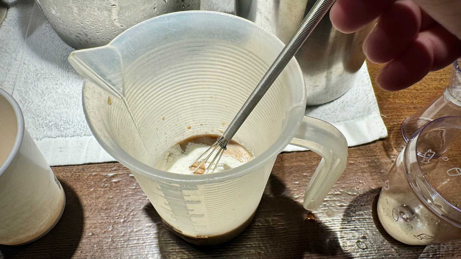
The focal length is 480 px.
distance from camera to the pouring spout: 26.6 cm
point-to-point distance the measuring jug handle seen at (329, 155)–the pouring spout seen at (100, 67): 13.9 cm
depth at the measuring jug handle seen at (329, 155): 27.8 cm
